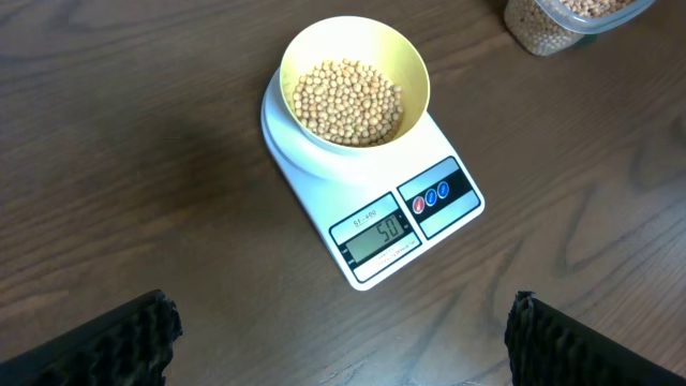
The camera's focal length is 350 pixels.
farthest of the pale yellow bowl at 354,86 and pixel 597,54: Pixel 597,54.
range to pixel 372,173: 12.1 in.
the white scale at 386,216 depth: 12.2 in.
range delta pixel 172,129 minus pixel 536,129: -2.1 in.
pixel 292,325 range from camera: 11.5 in.
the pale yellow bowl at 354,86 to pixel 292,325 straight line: 8.5 in.
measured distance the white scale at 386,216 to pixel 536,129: 8.2 in.
